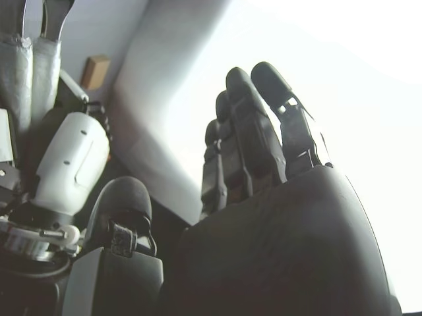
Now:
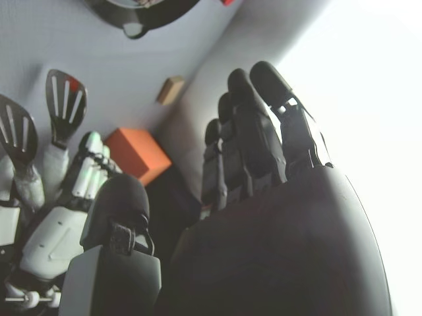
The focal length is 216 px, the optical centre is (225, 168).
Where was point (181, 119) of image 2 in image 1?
[119, 108]
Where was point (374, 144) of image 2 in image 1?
[312, 114]
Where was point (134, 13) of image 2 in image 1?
out of view
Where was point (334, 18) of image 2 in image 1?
out of view
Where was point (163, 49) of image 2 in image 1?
[71, 19]
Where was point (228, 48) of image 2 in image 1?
[155, 23]
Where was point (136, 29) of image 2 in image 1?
out of view
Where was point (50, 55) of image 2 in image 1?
out of view
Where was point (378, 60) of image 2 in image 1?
[305, 27]
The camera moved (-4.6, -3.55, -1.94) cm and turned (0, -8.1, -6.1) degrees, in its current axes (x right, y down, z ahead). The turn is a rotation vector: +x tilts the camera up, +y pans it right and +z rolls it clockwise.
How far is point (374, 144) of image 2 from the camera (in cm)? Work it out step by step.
Same point in image 1: (312, 114)
Lens distortion: small
Without the rotation = (312, 114) rotated by (0, 8.1, 6.1) degrees = (356, 122)
Disparity in y = 122 - 144 = -22 px
Pixels from centre = 122 - 168 = -46 px
Depth = (focal length * move down - pixels from centre * move ahead) / disparity = (216 * (-3.55) - (-46) * (-1.94)) / (-22) = (-766.8 - 89.24) / (-22) = -856.04 / (-22) = 38.9 cm
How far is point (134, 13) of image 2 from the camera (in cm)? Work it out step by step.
Same point in image 1: out of view, so can't triangulate
Depth by eye: about 21.5 cm
